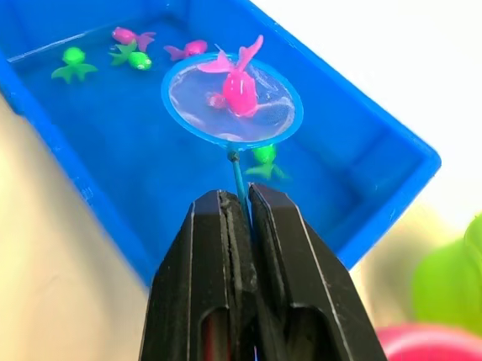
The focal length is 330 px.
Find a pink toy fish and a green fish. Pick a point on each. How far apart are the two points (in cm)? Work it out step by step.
Pink toy fish: at (125, 36), depth ~ 28.3 cm
Green fish: at (139, 60), depth ~ 27.0 cm
Difference in the image plane ~ 2.9 cm
Depth difference = 28.3 - 27.0 = 1.3 cm
Total distance = sqrt(difference in the image plane**2 + depth difference**2) = sqrt(2.9**2 + 1.3**2) = 3.2 cm
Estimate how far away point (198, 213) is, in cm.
7.4
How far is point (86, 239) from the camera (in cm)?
21.2
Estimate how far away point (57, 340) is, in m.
0.182
